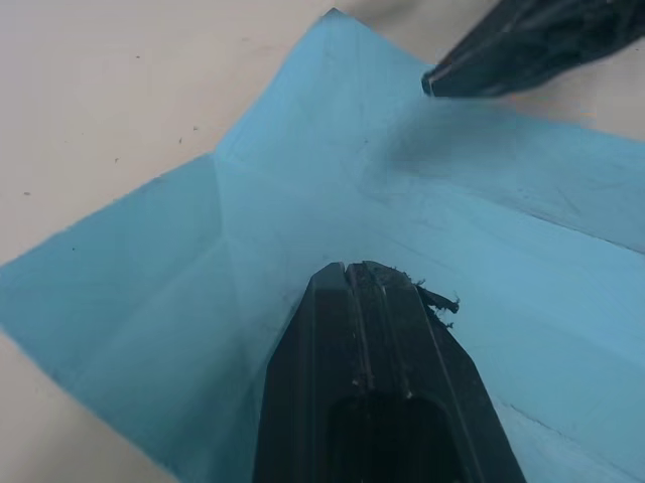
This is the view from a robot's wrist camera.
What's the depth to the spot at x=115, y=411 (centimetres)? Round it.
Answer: about 7 cm
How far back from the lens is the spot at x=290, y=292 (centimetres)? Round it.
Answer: about 10 cm
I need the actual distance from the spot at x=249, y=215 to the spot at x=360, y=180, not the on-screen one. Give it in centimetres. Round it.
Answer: about 3 cm
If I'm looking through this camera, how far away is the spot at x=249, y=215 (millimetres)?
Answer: about 105 mm
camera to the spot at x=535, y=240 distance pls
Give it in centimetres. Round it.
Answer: about 10 cm
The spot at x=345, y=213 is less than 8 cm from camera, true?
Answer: no
